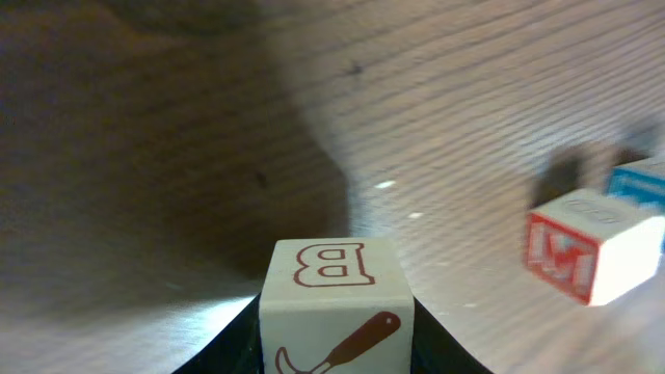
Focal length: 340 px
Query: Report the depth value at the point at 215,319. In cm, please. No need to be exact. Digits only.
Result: 10
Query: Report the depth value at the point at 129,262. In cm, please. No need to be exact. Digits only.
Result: 8
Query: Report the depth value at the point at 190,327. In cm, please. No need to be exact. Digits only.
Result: 10
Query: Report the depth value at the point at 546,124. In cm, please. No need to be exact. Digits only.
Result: 13
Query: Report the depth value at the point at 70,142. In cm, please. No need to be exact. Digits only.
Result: 7
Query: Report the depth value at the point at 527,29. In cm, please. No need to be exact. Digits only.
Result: 11
